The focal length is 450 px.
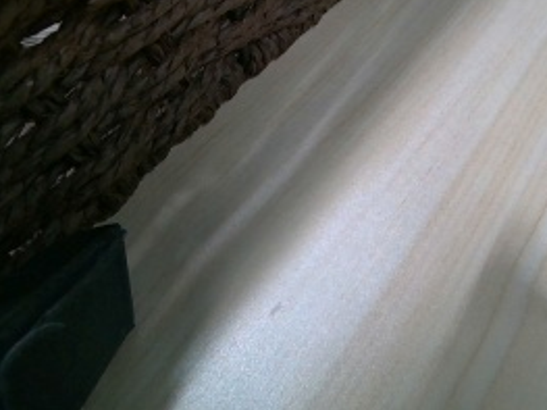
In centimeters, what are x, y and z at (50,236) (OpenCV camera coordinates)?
(-4.3, 0.6, 9.0)

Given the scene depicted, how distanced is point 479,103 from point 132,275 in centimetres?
9.9

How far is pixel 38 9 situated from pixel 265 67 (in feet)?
0.227

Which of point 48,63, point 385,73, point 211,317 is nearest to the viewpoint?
point 48,63

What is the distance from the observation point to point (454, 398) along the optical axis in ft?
0.286

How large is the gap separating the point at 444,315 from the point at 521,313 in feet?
0.055

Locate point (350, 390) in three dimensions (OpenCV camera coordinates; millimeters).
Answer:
(16, 37, 89)

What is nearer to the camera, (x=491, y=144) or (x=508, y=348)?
(x=508, y=348)

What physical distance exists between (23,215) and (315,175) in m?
0.063

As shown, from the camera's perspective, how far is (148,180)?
114 millimetres

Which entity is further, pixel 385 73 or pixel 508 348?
pixel 385 73

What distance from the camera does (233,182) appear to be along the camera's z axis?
0.113 metres

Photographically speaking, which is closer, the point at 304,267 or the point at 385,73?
the point at 304,267

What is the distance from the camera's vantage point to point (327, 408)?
0.088 meters

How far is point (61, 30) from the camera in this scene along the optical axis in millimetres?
75

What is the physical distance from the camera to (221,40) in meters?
0.107

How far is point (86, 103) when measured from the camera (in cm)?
8.7

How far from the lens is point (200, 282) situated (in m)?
0.102

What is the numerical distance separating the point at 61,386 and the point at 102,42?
57 millimetres

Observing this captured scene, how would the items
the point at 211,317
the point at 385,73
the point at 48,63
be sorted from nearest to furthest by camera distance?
the point at 48,63 < the point at 211,317 < the point at 385,73

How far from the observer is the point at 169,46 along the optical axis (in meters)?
0.095

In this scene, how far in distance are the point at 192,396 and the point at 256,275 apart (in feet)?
0.091

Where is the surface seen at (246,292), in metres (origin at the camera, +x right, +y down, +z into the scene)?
(-0.006, 0.019, 0.100)
